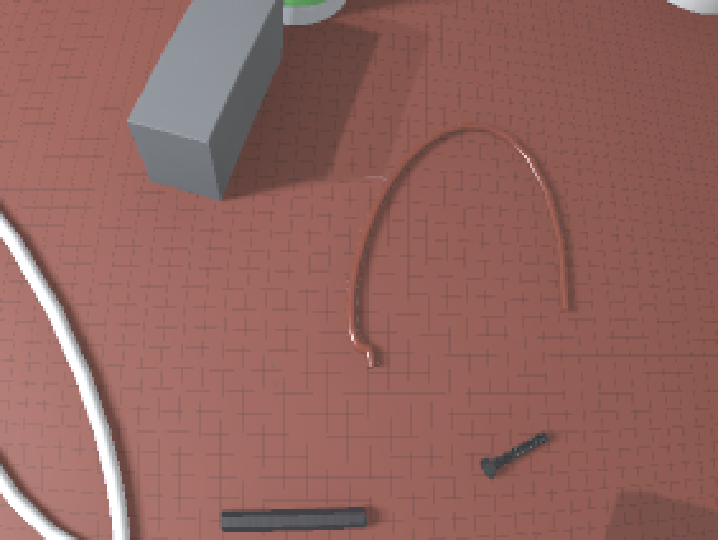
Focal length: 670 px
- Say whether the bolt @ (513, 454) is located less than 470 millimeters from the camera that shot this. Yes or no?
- Yes
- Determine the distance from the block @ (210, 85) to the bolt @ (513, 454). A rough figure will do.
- 191 millimeters
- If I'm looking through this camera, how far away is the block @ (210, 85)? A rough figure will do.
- 249 millimeters
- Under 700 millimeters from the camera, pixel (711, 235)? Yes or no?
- Yes
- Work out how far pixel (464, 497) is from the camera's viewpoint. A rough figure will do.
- 260 millimeters
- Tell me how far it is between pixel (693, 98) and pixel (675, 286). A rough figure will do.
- 122 millimeters
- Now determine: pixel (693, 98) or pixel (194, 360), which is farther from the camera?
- Pixel (693, 98)
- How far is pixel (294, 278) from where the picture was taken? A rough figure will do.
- 283 millimeters
